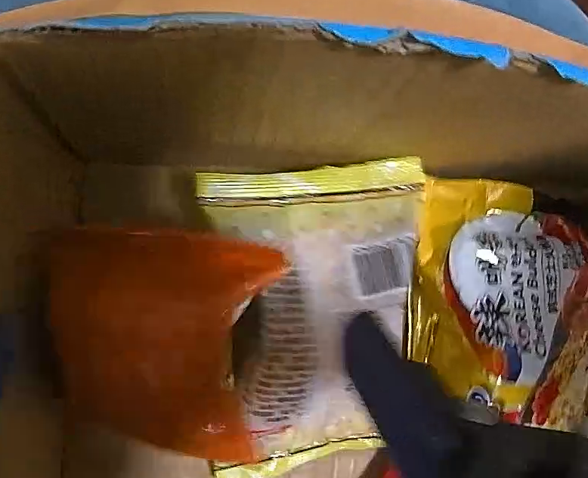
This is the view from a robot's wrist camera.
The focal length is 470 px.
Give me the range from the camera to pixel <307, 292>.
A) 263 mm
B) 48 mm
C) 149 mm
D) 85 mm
C) 149 mm
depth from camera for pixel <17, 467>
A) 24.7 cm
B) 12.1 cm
B) 12.1 cm
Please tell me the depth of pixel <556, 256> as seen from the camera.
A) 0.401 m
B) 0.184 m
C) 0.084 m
B) 0.184 m
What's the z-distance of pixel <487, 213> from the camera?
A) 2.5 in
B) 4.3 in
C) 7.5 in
C) 7.5 in
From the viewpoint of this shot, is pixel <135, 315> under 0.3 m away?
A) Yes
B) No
A) Yes
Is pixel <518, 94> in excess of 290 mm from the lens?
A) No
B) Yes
A) No
